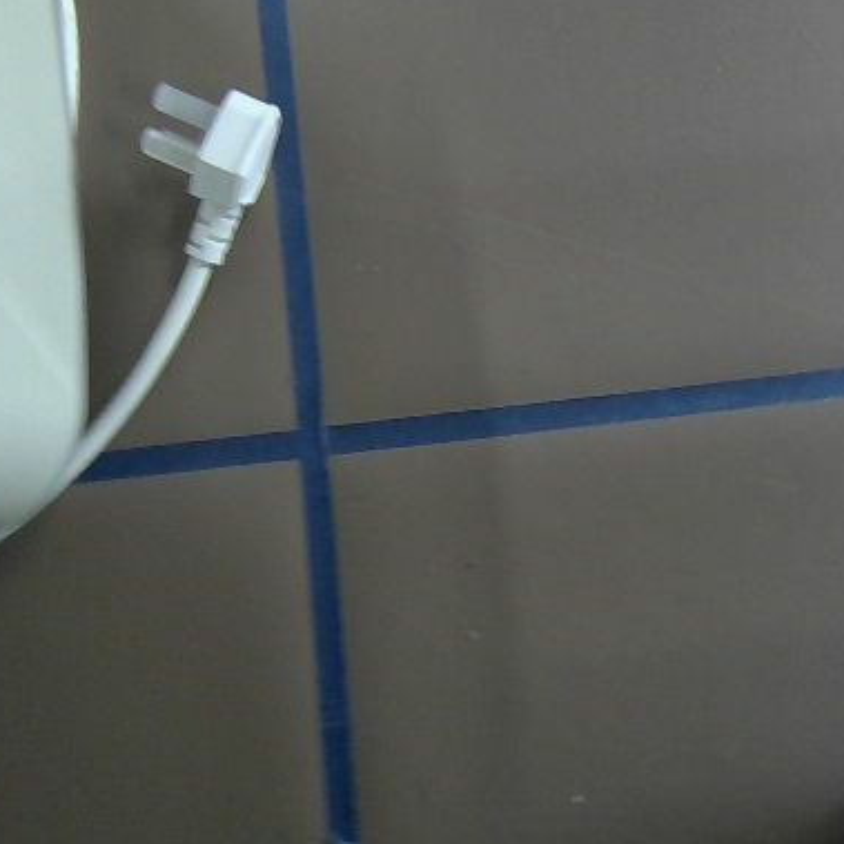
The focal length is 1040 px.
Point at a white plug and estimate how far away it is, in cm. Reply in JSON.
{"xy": [226, 165], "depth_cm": 32.8}
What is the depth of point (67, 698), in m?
0.336
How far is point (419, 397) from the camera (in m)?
0.347
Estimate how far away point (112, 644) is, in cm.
33.8
